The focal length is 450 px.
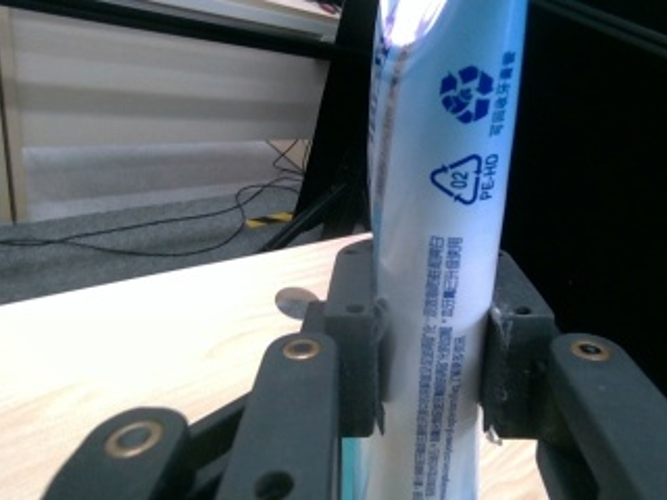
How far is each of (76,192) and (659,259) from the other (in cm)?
179.0

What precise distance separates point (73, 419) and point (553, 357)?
0.344m

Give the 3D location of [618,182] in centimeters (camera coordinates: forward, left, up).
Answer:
(96.6, -64.7, 15.4)

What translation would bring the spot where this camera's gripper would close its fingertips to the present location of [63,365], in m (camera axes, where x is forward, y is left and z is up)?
(0.243, 0.221, -0.080)

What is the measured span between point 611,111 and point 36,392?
1117 millimetres

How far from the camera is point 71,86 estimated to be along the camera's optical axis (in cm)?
131.1

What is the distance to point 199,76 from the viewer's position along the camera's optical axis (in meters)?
1.505

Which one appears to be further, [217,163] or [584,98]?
[217,163]

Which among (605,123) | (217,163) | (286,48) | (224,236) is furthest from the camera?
(217,163)

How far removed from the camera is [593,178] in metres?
1.007

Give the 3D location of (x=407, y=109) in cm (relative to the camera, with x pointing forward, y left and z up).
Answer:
(7.0, -1.2, 2.2)

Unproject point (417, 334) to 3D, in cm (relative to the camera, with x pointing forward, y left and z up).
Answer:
(8.0, -1.5, -1.5)

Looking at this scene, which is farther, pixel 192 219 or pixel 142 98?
pixel 192 219

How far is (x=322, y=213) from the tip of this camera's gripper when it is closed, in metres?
1.487

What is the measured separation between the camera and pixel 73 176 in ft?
5.696

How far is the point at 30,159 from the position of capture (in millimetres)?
1725

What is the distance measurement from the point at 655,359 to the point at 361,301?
46.41 inches

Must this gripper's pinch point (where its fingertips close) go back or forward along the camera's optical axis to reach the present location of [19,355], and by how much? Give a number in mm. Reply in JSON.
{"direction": "forward", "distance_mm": 241}

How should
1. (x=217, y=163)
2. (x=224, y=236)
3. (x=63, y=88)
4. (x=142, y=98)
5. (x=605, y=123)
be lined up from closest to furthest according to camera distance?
(x=605, y=123) < (x=63, y=88) < (x=142, y=98) < (x=224, y=236) < (x=217, y=163)

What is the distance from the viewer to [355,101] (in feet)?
4.700

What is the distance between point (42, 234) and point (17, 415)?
1.344m

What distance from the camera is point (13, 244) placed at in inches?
55.21

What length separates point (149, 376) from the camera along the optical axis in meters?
0.366

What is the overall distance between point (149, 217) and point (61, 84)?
51.5 centimetres

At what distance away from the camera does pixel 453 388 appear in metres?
0.082

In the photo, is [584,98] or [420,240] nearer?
[420,240]

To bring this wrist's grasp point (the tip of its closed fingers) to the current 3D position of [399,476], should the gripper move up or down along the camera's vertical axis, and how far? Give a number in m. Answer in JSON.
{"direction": "down", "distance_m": 0.039}
